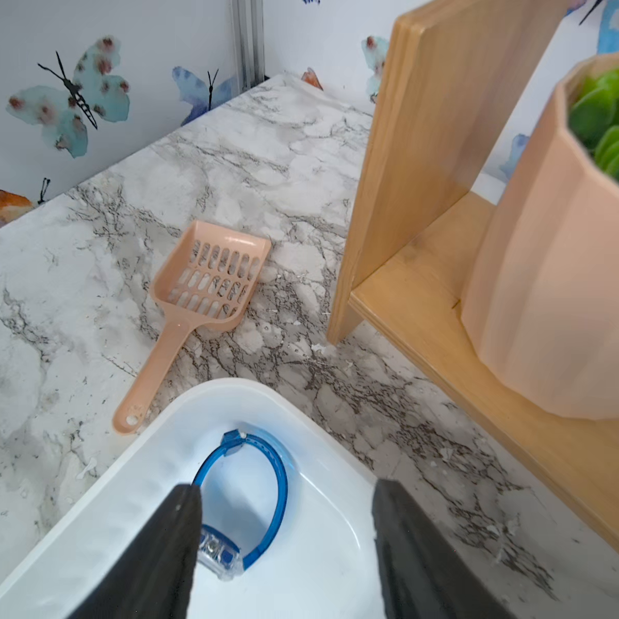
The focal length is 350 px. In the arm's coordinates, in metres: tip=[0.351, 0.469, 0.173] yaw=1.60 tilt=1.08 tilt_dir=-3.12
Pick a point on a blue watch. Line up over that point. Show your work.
Blue watch: at (226, 559)
Where the gripper would land: (273, 540)
Gap right in the picture ≈ -0.026 m
Gap up in the picture ≈ -0.009 m
Picture right, in the arm's axes = (cos(yaw), sin(yaw)) = (cos(1.60), sin(1.60)) = (-0.029, 1.000)
Picture up, in the arm's axes = (-sin(yaw), cos(yaw)) = (-1.000, -0.029)
Move = gap right × picture right + gap up × picture up = -0.026 × (-0.029, 1.000) + (-0.009) × (-1.000, -0.029) = (0.010, -0.026) m
Target = tip + move = (0.351, 0.469) + (0.010, -0.026) = (0.361, 0.443) m
Length of the move = √(0.010² + (-0.026)²) = 0.028 m
Lined up already (within 0.02 m)? 0.028 ≥ 0.02, so no
